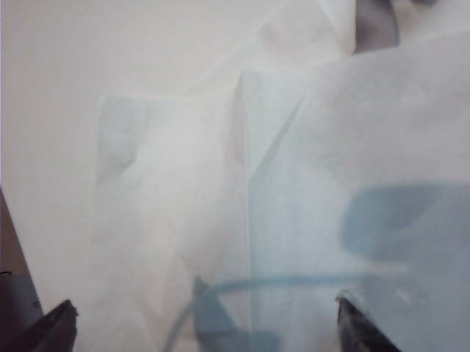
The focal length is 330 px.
**Dragging a cursor across the photo from the left edge to the right edge, which would it pass first, the tissue seen at x=184, y=191 or the ID card seen at x=396, y=221?
a: the tissue
b: the ID card**
a

**To slide the ID card seen at x=396, y=221 horizontally in the image until it touches the tissue seen at x=184, y=191, which way does the ID card seen at x=396, y=221 move, left or right?
a: right
b: left**
b

